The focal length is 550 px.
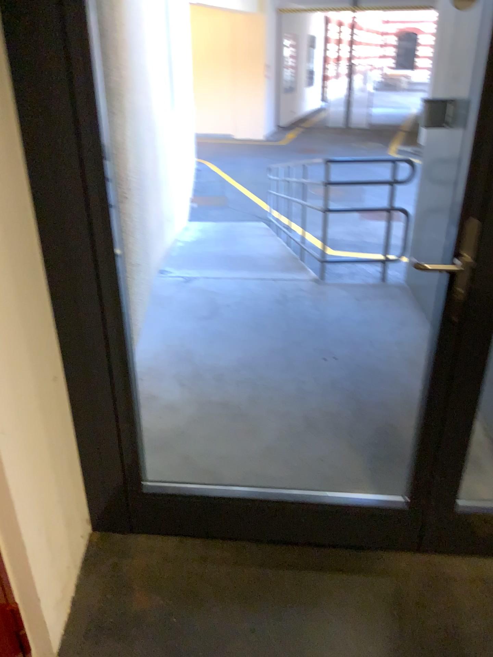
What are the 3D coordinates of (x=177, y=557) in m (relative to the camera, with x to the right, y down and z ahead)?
(-0.23, 0.79, 1.84)

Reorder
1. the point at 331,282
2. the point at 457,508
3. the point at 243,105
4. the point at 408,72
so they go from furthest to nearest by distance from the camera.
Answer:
the point at 331,282 > the point at 408,72 > the point at 243,105 > the point at 457,508

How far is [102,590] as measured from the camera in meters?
1.73

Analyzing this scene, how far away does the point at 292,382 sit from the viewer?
2.82 metres

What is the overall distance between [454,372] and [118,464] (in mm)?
1113

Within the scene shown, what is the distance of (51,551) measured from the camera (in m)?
1.59

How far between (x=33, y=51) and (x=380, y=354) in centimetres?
230

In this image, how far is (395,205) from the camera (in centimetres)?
371

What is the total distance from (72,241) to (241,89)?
6.09ft

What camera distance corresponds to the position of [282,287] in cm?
384

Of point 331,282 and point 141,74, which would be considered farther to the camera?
point 331,282

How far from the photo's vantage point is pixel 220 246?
3.83 meters

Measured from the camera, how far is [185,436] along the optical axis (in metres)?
2.42

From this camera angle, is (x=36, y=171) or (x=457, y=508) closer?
(x=36, y=171)

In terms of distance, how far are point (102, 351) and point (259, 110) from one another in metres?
1.82

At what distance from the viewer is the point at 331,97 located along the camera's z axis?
136 inches

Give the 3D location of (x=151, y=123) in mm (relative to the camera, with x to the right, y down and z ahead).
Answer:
(-441, -931, 2564)

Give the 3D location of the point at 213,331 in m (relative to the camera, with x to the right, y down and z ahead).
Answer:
(-0.20, 0.06, 3.32)

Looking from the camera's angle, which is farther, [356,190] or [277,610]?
[356,190]

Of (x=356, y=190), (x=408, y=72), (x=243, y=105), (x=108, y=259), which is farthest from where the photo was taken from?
(x=356, y=190)

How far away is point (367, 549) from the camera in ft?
6.14

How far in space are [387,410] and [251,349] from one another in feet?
2.88

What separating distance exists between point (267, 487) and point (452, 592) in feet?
2.29
